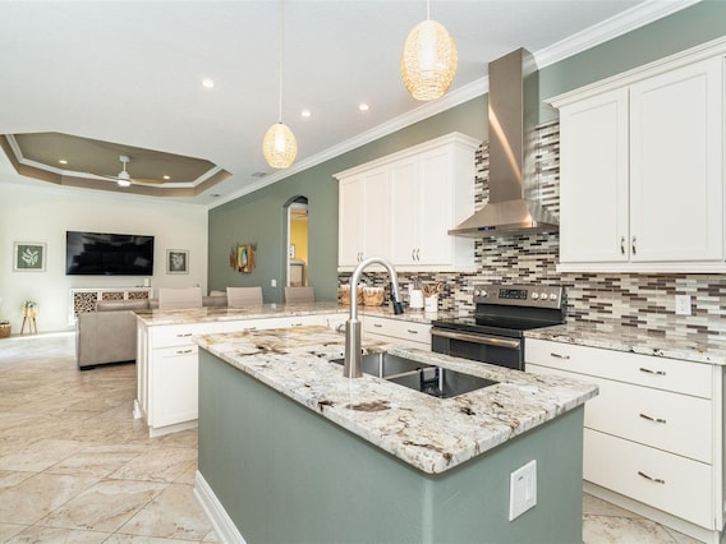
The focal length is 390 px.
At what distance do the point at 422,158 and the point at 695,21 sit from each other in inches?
75.5

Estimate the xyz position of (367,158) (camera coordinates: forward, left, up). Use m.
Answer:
(4.59, -0.05, 1.33)

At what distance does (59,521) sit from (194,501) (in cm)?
62

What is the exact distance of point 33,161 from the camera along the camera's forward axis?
6.73 metres

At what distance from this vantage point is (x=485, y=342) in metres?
2.50

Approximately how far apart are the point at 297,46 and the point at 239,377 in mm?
2366

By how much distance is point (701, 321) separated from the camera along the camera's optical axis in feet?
7.11

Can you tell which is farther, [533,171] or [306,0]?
[533,171]

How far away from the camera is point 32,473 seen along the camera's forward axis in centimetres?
241

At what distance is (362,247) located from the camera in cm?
419

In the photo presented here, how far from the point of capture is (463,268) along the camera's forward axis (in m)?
3.31

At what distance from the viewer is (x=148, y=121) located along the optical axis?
423 cm

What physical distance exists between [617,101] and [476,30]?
3.39 ft

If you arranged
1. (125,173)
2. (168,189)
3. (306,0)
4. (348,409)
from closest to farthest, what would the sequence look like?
1. (348,409)
2. (306,0)
3. (125,173)
4. (168,189)

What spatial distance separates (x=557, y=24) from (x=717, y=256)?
176 centimetres

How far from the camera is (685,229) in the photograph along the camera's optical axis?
2.03 m

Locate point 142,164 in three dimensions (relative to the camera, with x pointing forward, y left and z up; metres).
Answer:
(6.67, 3.75, 1.84)

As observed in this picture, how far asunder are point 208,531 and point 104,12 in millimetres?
3055

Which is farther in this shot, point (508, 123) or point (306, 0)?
point (508, 123)

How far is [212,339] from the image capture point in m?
1.93

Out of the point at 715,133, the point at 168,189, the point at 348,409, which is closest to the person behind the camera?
the point at 348,409

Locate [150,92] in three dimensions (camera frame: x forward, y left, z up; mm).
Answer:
(3545, 1926, 1625)

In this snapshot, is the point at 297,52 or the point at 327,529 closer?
the point at 327,529
